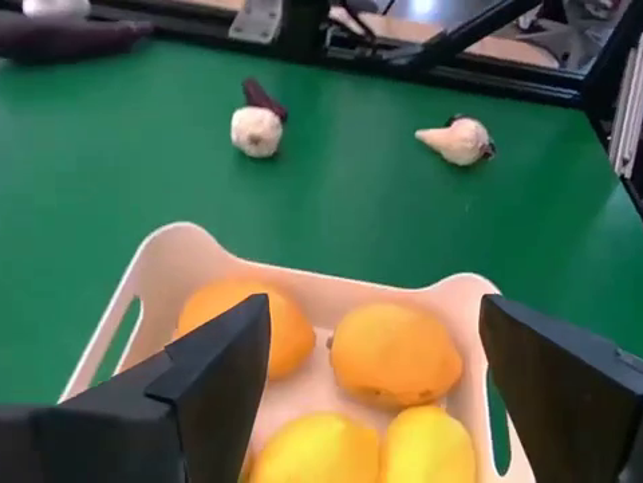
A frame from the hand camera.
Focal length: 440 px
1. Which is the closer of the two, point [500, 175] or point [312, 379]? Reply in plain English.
Between point [312, 379] and point [500, 175], the nearer to the camera turns out to be point [312, 379].
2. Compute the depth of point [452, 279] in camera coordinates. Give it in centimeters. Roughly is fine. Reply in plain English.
The camera sees point [452, 279] at a depth of 24 centimetres.
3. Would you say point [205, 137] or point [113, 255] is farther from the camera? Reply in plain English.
Of point [205, 137] and point [113, 255], the more remote from the camera is point [205, 137].
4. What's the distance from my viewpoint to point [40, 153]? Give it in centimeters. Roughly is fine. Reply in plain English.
Point [40, 153] is at a depth of 37 centimetres.
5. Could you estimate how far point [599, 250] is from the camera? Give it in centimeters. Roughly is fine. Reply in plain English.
Point [599, 250] appears at a camera distance of 37 centimetres.
